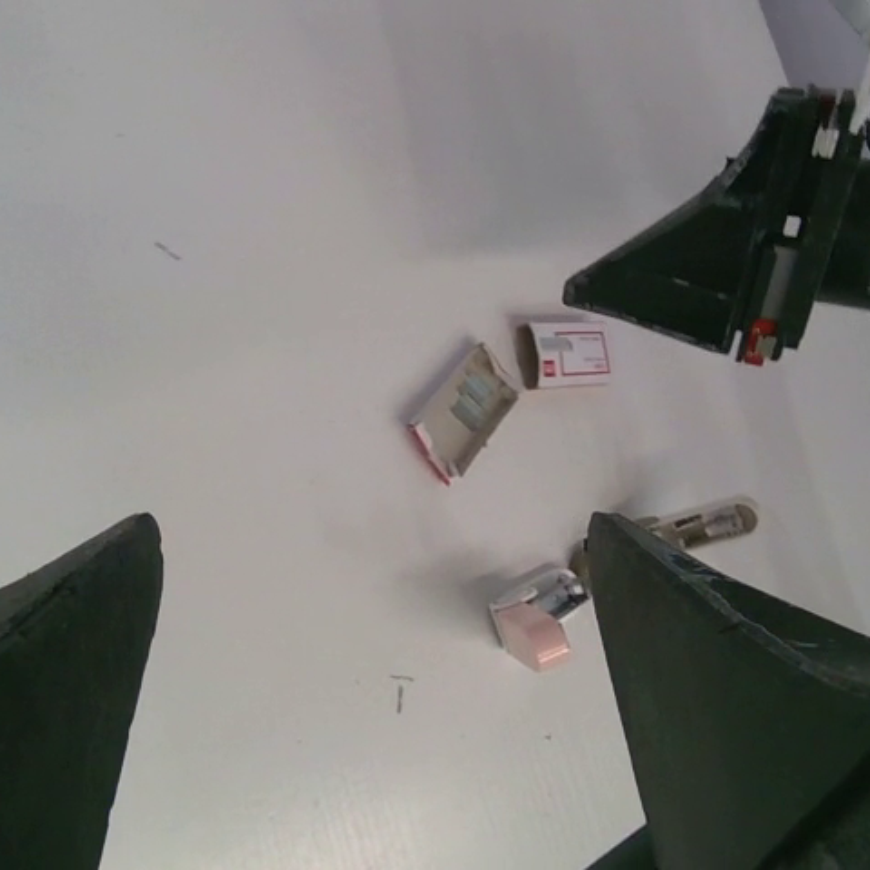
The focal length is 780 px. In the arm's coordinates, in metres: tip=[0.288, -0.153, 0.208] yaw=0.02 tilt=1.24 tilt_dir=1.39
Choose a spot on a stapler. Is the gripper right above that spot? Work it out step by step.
Stapler: pixel (539, 617)
Spot straight below the gripper: (126, 611)
Error right in the picture: about 0.174 m
Error up in the picture: about 0.001 m
Picture right, in the arm's axes = (cos(yaw), sin(yaw)) = (cos(0.02), sin(0.02)) = (1.000, 0.020)
Picture up, in the arm's axes = (-sin(yaw), cos(yaw)) = (-0.020, 1.000)
Move = error right * picture right + error up * picture up = 0.174 * (1.000, 0.020) + 0.001 * (-0.020, 1.000) = (0.174, 0.004) m
New position = tip + move = (0.288, -0.153) + (0.174, 0.004) = (0.462, -0.149) m
Distance to move = sqrt(0.174^2 + 0.004^2) = 0.174 m
Lined up (within 0.02 m)? 0.174 >= 0.02, so no
